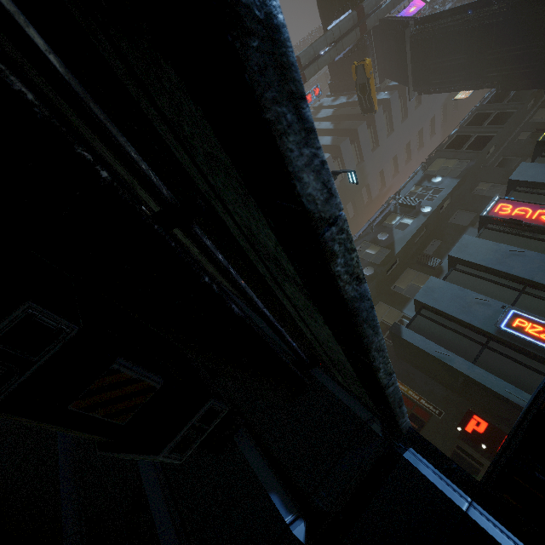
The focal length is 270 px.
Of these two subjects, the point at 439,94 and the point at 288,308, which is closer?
the point at 288,308

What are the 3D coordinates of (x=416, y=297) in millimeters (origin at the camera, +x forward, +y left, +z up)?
(12836, -6799, -1183)

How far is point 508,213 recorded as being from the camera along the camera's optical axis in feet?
44.3

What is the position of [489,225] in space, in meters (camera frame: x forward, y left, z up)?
(13.98, -11.12, 2.42)

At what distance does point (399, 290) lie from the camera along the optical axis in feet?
55.4

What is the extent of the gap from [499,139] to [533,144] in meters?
2.24

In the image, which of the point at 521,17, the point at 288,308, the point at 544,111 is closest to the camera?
the point at 288,308

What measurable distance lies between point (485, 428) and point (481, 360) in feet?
9.97

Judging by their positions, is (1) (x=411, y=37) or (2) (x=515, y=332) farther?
(1) (x=411, y=37)

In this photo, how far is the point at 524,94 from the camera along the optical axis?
21.0 m

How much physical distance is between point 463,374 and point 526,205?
935cm

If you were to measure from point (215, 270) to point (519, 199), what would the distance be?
16266 millimetres

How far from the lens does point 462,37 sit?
20469mm

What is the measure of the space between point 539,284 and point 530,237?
282cm

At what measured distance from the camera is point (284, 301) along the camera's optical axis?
2342mm

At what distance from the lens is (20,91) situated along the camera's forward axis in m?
0.81

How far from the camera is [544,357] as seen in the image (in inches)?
376

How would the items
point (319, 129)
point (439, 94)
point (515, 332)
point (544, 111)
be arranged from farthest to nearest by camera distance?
point (439, 94) → point (319, 129) → point (544, 111) → point (515, 332)

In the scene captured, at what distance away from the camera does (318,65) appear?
981 inches

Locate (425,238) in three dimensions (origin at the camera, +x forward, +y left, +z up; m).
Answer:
(18.28, -10.25, 2.26)

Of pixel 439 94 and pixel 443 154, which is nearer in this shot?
pixel 443 154

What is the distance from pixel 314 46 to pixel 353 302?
30.6 m

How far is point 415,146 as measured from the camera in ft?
123
